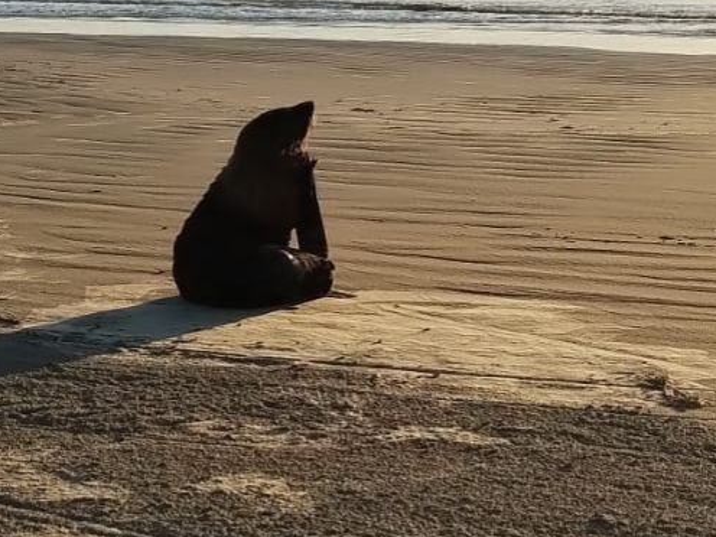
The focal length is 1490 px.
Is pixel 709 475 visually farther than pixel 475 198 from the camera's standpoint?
No

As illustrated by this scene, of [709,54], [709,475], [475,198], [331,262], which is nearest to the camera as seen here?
[709,475]

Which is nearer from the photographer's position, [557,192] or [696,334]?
[696,334]

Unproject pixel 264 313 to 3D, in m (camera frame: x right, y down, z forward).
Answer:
(-0.41, 0.20, 6.56)

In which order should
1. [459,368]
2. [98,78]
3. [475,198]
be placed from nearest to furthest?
1. [459,368]
2. [475,198]
3. [98,78]

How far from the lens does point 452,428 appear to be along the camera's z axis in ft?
16.5

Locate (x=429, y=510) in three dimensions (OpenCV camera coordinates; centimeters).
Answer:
(21, 70, 435)

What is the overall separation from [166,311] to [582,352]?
185cm

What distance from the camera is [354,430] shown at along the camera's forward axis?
5.01 metres

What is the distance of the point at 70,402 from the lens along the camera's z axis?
17.5 feet

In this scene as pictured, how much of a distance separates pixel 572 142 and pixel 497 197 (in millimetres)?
2187

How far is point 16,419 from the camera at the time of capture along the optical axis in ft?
16.9

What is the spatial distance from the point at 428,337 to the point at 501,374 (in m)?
0.57

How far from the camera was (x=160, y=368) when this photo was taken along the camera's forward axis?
18.7 feet

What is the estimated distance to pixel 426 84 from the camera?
1499cm

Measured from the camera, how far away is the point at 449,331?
622 centimetres

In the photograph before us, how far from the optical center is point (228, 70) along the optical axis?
16389 mm

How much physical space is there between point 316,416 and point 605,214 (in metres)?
3.75

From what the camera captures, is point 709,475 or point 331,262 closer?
point 709,475

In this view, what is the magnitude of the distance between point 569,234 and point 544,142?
3114mm

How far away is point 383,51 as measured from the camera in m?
18.4

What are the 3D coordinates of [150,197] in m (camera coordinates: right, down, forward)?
(-1.26, -0.43, 9.05)

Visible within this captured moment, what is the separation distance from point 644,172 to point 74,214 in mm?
3707
